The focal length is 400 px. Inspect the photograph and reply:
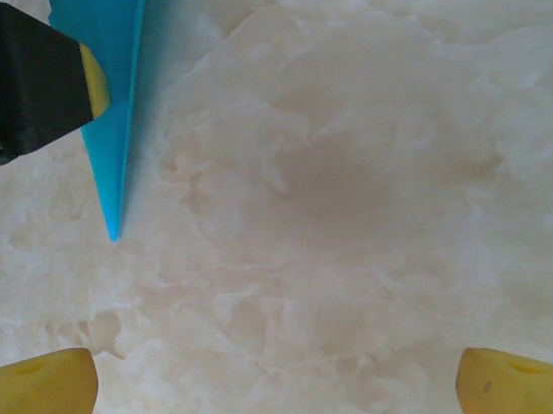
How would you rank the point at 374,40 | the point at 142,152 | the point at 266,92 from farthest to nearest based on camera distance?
the point at 142,152, the point at 266,92, the point at 374,40

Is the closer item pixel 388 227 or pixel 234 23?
pixel 388 227

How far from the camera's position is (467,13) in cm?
15.1

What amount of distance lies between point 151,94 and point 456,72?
0.163 meters

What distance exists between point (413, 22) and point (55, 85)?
0.506 ft

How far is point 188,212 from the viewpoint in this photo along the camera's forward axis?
0.210 m

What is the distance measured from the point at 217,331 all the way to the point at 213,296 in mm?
17

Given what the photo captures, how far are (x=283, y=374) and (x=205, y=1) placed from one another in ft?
0.644

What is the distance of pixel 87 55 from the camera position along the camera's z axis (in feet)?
0.622

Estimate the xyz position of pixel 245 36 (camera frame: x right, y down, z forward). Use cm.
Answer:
(-1.6, -8.6, 20.3)

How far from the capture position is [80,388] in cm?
8.6

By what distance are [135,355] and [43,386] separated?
0.511 ft

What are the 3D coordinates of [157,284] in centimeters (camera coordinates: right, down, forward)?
(-6.4, 4.2, 21.5)

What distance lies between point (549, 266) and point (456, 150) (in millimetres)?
50

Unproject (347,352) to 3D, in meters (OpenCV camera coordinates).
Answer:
(0.029, 0.059, 0.159)

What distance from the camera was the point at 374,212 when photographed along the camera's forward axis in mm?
160

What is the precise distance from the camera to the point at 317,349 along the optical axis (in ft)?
0.542

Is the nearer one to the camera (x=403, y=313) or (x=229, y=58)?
(x=403, y=313)

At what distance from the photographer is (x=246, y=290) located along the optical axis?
7.32 inches

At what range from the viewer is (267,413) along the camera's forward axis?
6.81 inches

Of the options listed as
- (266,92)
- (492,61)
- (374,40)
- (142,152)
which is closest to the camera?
(492,61)

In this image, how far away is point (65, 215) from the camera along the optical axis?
0.264 m

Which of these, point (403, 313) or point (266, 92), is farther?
point (266, 92)
